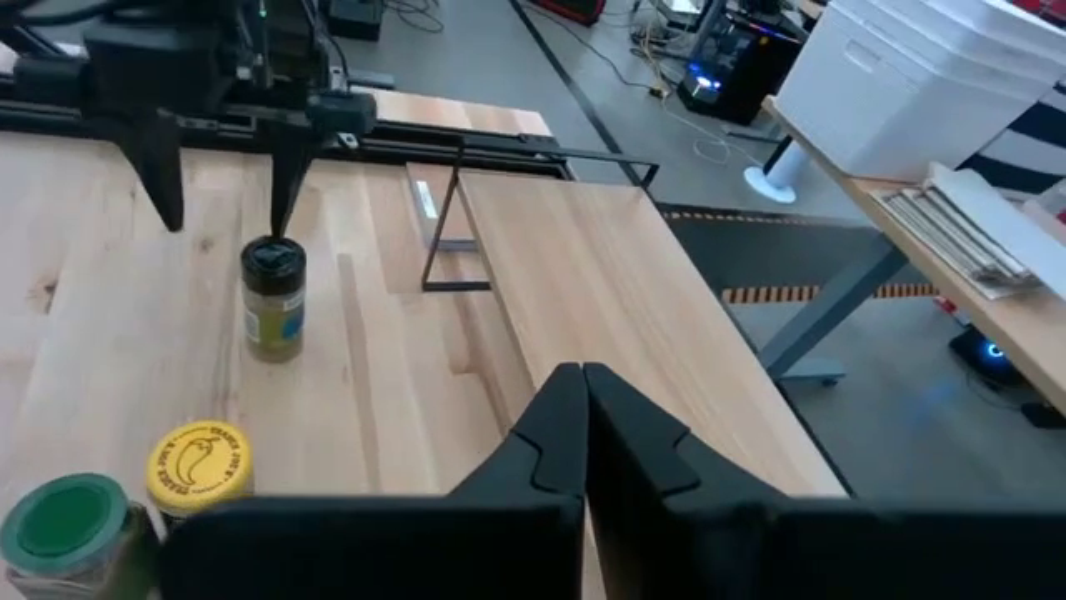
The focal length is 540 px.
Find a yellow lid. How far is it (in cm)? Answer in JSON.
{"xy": [202, 457], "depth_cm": 28.8}
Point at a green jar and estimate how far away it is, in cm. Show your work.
Position in the image: (272, 255)
Edge pixels: (244, 298), (303, 298)
Size in pixels = 303 - 244 = 59 px
Actual size ≈ 4.2 cm
Distance = focal length * actual size / size in pixels = 540 * 4.2 / 59 = 38.4 cm
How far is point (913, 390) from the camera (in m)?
2.14
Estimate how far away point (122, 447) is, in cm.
37.6
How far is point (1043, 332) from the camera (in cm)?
86.4
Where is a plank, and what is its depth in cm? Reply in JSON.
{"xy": [608, 300], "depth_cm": 41.7}
